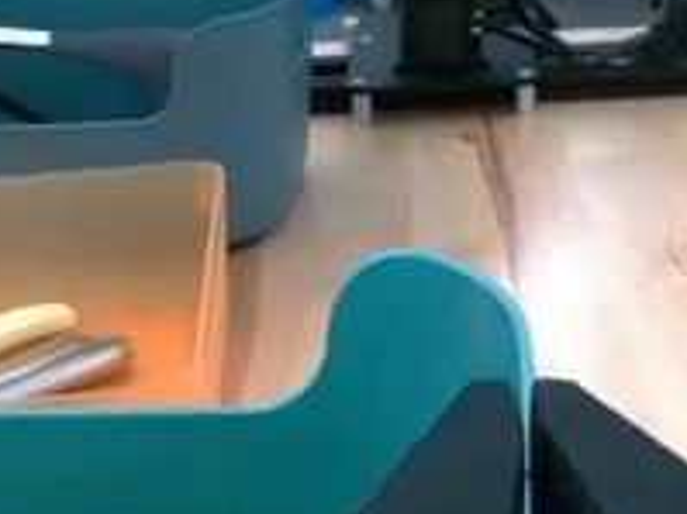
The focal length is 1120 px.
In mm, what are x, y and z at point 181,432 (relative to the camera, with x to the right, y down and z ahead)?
(-42, 46, 297)

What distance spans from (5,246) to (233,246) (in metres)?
0.12

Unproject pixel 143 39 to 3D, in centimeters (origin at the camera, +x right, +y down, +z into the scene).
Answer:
(-10.9, -12.0, 62.3)

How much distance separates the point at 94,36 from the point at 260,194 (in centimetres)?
13.9

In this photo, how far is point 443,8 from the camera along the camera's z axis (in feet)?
2.40

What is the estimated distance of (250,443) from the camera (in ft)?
0.97

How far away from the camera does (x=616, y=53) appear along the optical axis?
2.552 feet

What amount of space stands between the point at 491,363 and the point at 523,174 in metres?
0.41

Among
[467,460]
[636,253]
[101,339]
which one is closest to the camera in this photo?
[467,460]

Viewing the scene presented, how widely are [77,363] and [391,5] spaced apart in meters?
0.43

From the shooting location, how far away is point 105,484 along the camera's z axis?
0.30m

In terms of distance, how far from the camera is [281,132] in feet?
1.87

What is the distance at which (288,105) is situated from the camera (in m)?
0.57

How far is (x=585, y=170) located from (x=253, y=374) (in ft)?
0.88

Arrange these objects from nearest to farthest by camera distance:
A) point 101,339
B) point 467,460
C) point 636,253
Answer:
1. point 467,460
2. point 101,339
3. point 636,253

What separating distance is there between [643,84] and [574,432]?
71.0cm

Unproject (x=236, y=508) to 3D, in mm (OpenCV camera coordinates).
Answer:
(-28, 67, 301)

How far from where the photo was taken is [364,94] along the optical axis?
0.76 m

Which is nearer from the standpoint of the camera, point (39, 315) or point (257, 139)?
point (39, 315)

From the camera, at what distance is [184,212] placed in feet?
1.64

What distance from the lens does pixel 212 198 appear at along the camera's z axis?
0.49m

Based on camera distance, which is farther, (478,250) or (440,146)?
(440,146)

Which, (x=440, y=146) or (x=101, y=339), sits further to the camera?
(x=440, y=146)
